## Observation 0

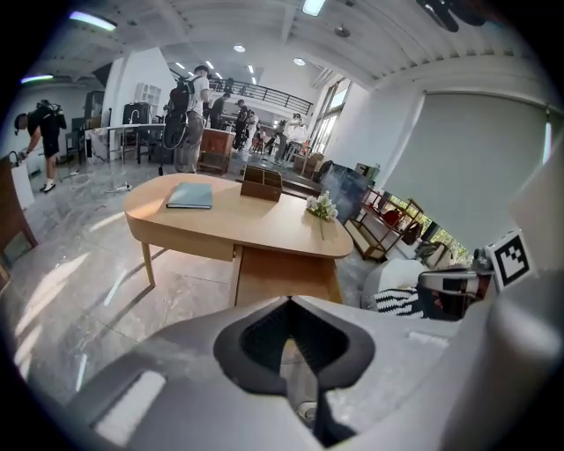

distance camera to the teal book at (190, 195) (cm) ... 41.9
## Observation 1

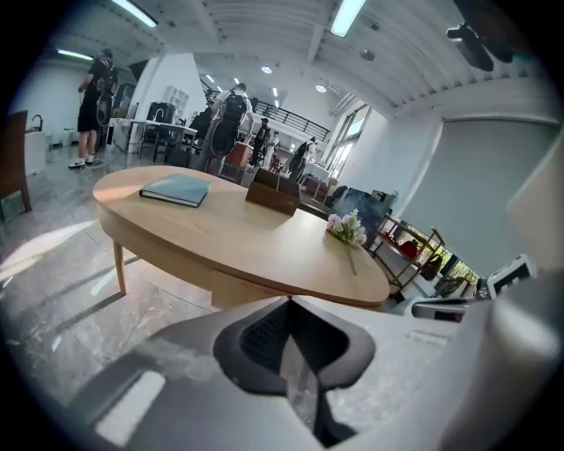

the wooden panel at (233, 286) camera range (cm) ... 19.4
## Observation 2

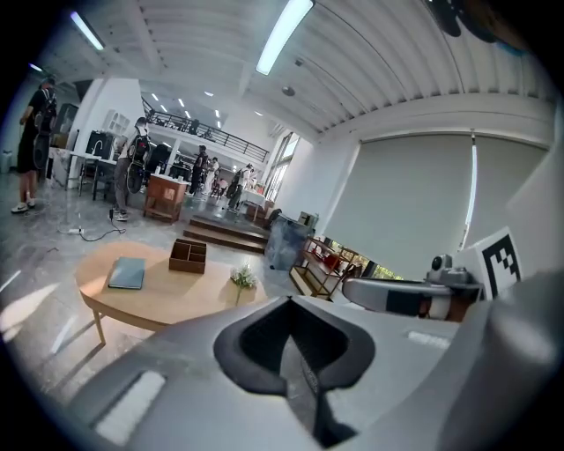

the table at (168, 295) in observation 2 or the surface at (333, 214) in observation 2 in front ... table at (168, 295) in observation 2
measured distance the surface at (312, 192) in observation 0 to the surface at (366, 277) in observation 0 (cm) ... 178.9
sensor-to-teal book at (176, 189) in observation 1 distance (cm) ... 28.0
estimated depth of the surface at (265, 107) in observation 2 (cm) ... 201.6
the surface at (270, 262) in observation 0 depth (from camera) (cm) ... 45.2
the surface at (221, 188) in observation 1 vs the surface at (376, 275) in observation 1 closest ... surface at (376, 275) in observation 1
